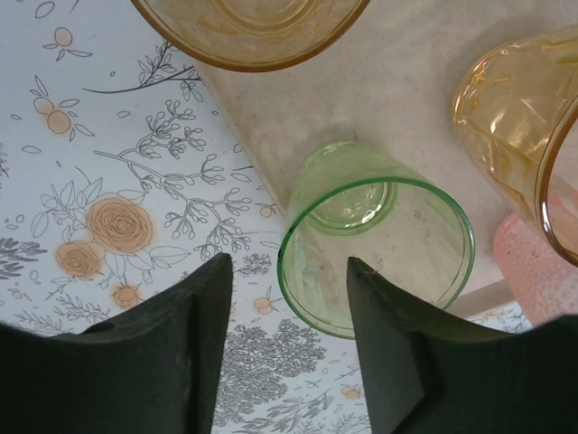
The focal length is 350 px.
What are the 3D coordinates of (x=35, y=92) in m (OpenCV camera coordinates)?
(-0.128, -0.064, 0.179)

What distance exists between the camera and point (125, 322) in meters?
0.078

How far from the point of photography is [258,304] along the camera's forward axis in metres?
0.245

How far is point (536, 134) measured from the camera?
107 mm

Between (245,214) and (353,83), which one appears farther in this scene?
(245,214)

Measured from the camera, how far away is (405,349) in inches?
2.90

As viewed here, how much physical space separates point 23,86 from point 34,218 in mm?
78

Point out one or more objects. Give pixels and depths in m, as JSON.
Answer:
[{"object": "tray", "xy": [424, 91], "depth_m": 0.178}]

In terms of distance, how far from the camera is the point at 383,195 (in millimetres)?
203

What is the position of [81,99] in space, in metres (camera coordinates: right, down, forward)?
(-0.105, -0.061, 0.181)

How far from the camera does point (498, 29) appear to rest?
16.5 centimetres

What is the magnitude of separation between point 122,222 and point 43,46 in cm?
9.8

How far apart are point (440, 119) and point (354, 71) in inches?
2.07

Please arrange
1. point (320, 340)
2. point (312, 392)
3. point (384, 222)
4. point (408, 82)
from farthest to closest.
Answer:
point (312, 392) → point (320, 340) → point (384, 222) → point (408, 82)

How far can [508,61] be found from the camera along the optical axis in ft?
0.460

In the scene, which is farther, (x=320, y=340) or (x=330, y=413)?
(x=330, y=413)

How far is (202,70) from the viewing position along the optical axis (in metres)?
0.171

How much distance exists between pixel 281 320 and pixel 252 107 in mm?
149
